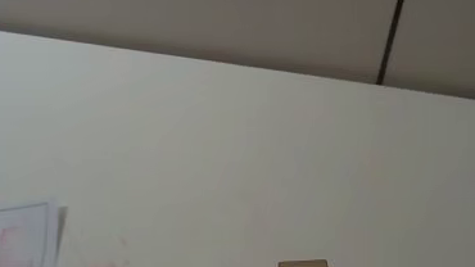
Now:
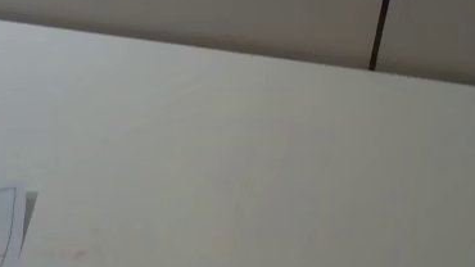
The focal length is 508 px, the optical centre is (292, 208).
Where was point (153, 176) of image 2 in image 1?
[177, 190]
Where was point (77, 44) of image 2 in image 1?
[97, 58]
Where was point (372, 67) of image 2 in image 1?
[380, 81]
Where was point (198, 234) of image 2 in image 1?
[223, 247]
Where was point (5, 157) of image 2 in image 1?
[34, 172]
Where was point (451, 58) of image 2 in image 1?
[457, 72]
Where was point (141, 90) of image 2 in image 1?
[162, 105]
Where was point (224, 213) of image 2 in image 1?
[246, 226]
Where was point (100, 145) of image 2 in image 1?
[125, 160]
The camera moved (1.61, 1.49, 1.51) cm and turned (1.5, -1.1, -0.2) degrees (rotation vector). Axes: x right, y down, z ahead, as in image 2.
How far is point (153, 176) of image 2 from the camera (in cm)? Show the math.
In image 1: (177, 190)
Lens distortion: small
With the camera's turn undone = (177, 190) rotated by (-1.5, 1.1, 0.2) degrees = (187, 203)
Shift in x = 187 - 153 = 34 px
Pixels from centre = 187 - 292 = -105 px
Depth = (focal length * move right - pixels from centre * move ahead) / shift = (508 * 1.61 - (-105) * 1.51) / 34 = (817.88 - (-158.55)) / 34 = 976.43 / 34 = 28.7 cm
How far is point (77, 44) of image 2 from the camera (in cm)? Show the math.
In image 1: (97, 58)
Lens distortion: small
With the camera's turn undone = (97, 58) rotated by (-1.5, 1.1, 0.2) degrees = (110, 73)
Shift in x = 110 - 77 = 33 px
Pixels from centre = 110 - 292 = -182 px
Depth = (focal length * move right - pixels from centre * move ahead) / shift = (508 * 1.61 - (-182) * 1.51) / 33 = (817.88 - (-274.82)) / 33 = 1092.7 / 33 = 33.1 cm
